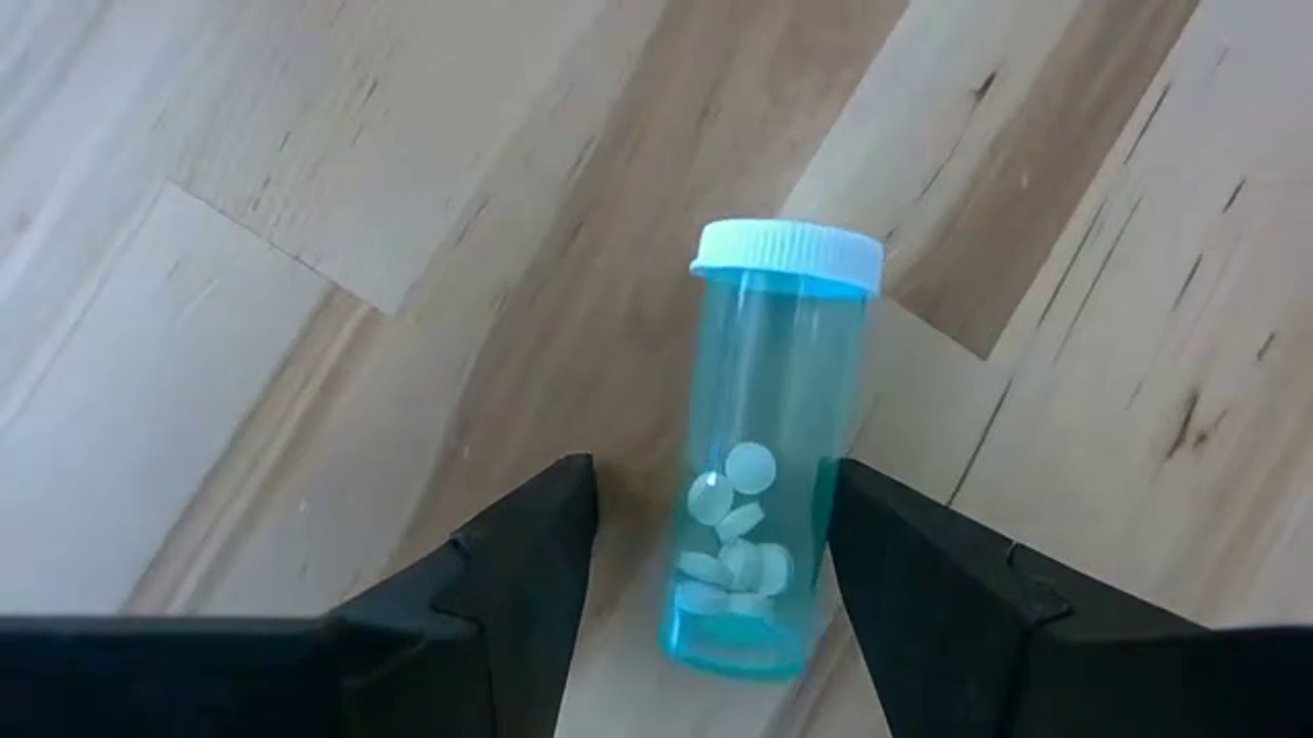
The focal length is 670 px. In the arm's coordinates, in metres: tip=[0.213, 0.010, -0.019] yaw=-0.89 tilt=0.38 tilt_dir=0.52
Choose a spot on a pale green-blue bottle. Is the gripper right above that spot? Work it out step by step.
Pale green-blue bottle: at (756, 482)
Where the gripper would land: (722, 490)
Error right in the image ≈ 0.003 m
Error up in the image ≈ 0.004 m
Image right, in the arm's axes = (cos(yaw), sin(yaw)) = (cos(-0.89), sin(-0.89)) = (0.629, -0.777)
Image up, in the arm's axes = (-sin(yaw), cos(yaw)) = (0.777, 0.629)
Move = error right · image right + error up · image up = 0.003 · (0.629, -0.777) + 0.004 · (0.777, 0.629) = (0.005, 0.000) m
Goal = tip + move = (0.213, 0.010) + (0.005, 0.000) = (0.218, 0.010) m
Length of the move = √(0.005² + 0.000²) = 0.005 m
Lined up (within 0.02 m)? 0.005 < 0.02, so yes
